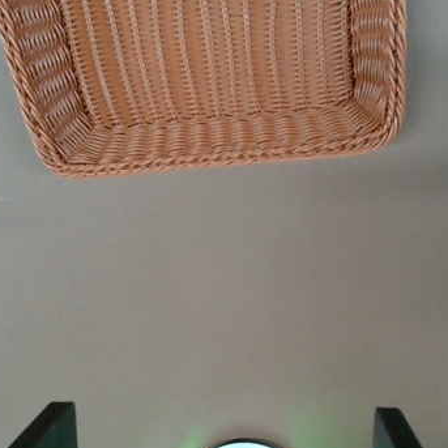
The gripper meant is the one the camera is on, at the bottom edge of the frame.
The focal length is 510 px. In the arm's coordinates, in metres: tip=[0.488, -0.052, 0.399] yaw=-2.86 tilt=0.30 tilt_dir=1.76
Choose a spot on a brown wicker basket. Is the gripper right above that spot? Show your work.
Brown wicker basket: at (384, 80)
Going straight down, the gripper lands at: (256, 156)
Error right in the picture ≈ 0.119 m
Error up in the picture ≈ 0.080 m
Picture right, in the arm's axes = (cos(yaw), sin(yaw)) = (cos(-2.86), sin(-2.86)) = (-0.961, -0.278)
Picture up, in the arm's axes = (-sin(yaw), cos(yaw)) = (0.278, -0.961)
Move = error right × picture right + error up × picture up = 0.119 × (-0.961, -0.278) + 0.080 × (0.278, -0.961) = (-0.092, -0.110) m
Goal = tip + move = (0.488, -0.052) + (-0.092, -0.110) = (0.396, -0.162) m
Length of the move = √((-0.092)² + (-0.110)²) = 0.143 m
Lined up (within 0.02 m)? 0.143 ≥ 0.02, so no
